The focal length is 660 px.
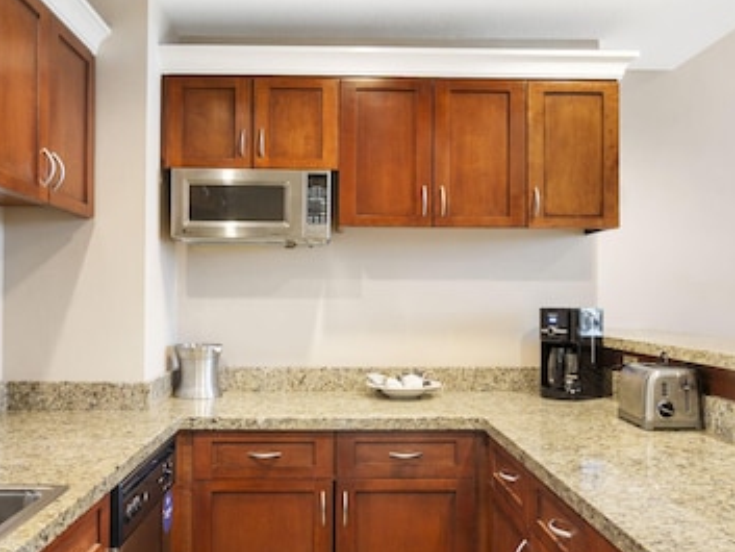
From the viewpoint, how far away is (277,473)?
231 centimetres

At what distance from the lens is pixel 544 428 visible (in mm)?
2141

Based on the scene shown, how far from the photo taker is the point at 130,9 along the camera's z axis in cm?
249

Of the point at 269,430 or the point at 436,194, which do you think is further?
the point at 436,194

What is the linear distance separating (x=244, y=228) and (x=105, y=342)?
26.7 inches

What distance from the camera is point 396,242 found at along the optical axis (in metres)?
3.03

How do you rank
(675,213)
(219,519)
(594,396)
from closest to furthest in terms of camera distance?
(219,519)
(594,396)
(675,213)

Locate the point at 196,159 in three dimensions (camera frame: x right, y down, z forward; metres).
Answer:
(-0.68, -0.47, 2.66)

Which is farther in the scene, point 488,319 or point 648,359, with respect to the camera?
point 488,319

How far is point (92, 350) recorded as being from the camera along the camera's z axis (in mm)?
2449

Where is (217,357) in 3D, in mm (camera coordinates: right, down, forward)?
(-624, 339, 2742)

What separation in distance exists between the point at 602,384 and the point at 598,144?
991 mm

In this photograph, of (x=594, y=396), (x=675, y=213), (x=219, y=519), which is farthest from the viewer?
(x=675, y=213)

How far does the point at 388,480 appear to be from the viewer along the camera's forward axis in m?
2.33

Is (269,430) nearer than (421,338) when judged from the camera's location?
Yes

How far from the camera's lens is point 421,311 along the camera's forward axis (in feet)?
9.93

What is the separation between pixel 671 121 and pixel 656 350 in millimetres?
1646

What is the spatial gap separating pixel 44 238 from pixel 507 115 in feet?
6.15

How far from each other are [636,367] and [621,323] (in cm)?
128

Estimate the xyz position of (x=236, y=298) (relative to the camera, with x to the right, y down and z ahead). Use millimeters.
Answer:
(-591, 104, 2975)

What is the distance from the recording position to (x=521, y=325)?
9.96 ft

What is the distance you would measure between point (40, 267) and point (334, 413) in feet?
4.00

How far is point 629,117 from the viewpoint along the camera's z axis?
137 inches
